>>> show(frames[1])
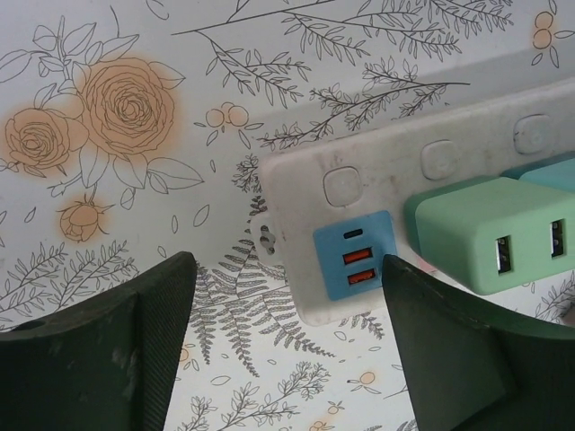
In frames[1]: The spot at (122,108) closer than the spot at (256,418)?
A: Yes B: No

A

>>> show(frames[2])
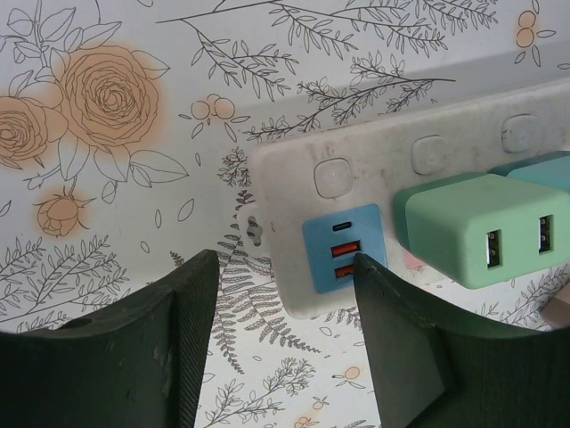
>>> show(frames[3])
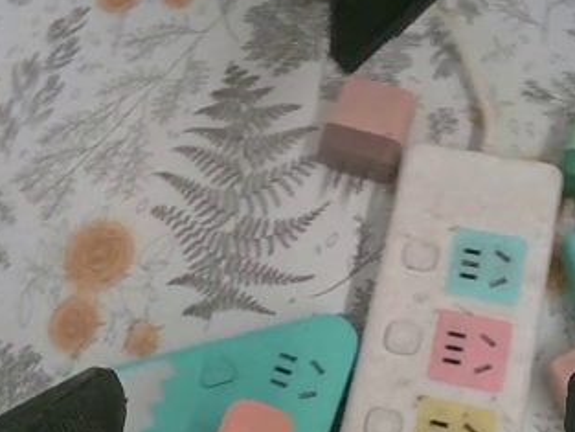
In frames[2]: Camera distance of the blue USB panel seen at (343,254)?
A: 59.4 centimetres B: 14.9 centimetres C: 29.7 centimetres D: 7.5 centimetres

B

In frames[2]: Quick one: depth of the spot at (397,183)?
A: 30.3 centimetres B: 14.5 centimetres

B

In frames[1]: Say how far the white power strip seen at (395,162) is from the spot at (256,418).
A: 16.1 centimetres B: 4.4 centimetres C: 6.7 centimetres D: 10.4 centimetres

A

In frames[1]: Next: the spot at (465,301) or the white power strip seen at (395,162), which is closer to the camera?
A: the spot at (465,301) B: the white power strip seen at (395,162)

A

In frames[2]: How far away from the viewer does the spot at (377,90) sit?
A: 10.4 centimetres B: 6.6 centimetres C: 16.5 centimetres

C

